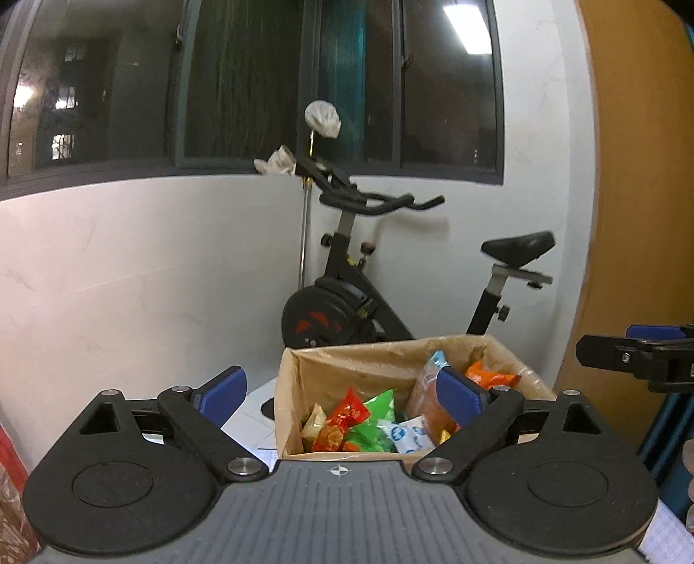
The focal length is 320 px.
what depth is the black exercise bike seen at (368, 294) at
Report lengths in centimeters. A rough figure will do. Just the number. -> 133
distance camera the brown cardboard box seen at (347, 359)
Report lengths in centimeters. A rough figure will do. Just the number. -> 43
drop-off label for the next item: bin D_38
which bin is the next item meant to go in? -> bin D_38
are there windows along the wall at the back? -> yes, there are dark-framed windows up there.
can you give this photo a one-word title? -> snacks
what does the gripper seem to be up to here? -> picking or packing snack packets
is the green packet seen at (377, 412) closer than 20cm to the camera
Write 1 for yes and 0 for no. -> 0
